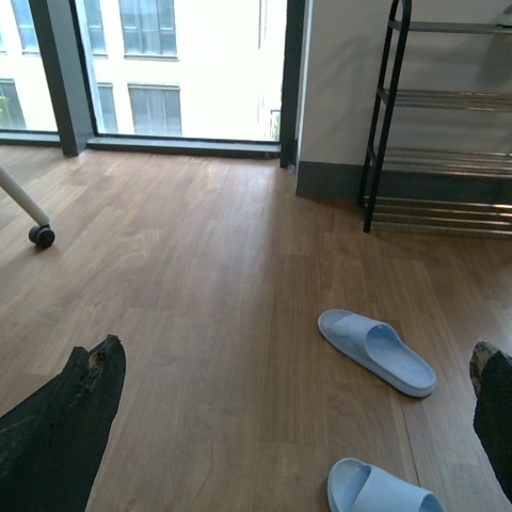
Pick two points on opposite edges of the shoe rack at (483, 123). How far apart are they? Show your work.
Physical size ~ 52.3 cm
Endpoints: (465, 232), (501, 26)
Apparent size = sqrt((501 - 465)**2 + (232 - 26)**2) = 209 px
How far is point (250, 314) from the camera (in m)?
0.879
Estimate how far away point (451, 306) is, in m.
0.908
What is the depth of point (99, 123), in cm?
185.9
